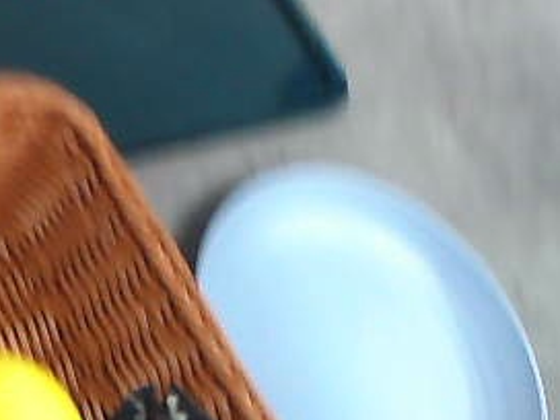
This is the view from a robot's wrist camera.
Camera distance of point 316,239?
That's 499 mm.
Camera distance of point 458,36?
That's 682 mm.
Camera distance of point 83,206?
That's 371 mm.
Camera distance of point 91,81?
That's 465 mm.
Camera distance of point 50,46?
That's 462 mm.
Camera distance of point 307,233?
That's 497 mm.
